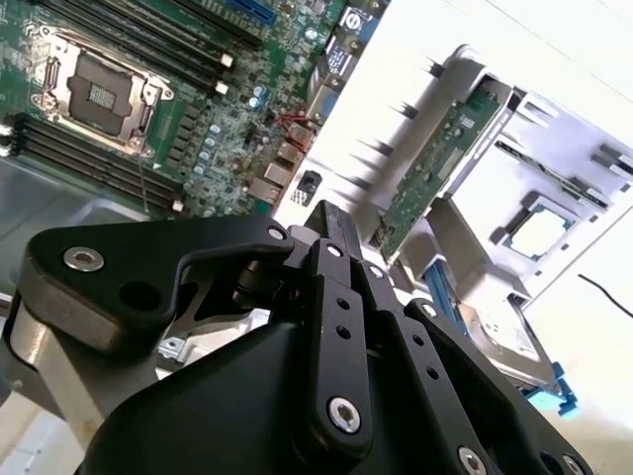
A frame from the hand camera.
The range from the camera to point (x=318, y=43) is 29.7 cm.
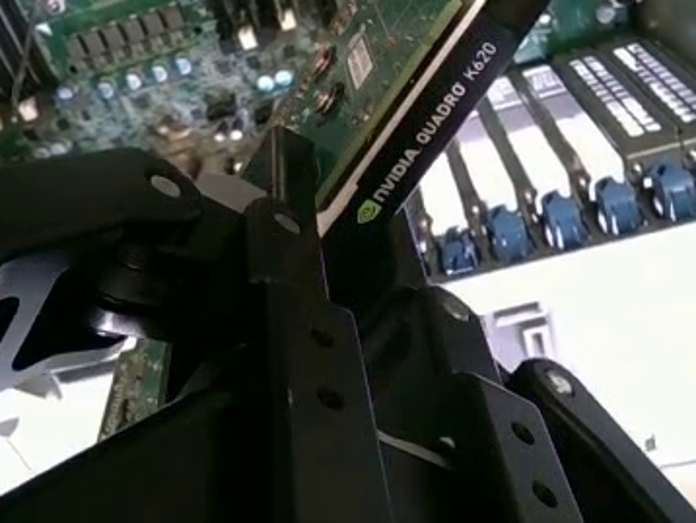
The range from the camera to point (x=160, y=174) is 10.9 cm.
